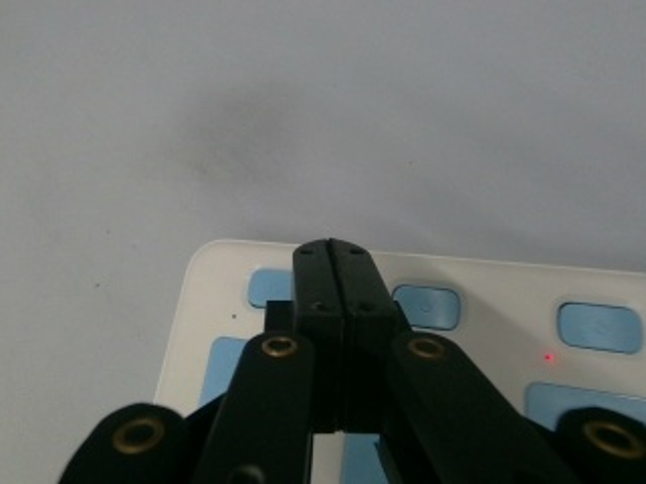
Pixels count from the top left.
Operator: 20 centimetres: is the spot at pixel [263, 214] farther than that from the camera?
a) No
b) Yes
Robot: a
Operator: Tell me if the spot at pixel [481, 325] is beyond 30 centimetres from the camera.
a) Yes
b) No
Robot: b
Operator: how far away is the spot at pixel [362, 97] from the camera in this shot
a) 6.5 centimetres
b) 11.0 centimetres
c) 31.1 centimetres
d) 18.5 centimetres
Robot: d
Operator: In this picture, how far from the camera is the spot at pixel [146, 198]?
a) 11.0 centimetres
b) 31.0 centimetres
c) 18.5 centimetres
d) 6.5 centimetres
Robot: c
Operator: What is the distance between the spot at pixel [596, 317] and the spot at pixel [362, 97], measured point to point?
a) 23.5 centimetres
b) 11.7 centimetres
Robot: b
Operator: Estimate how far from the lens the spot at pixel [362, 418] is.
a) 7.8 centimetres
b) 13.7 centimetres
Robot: a
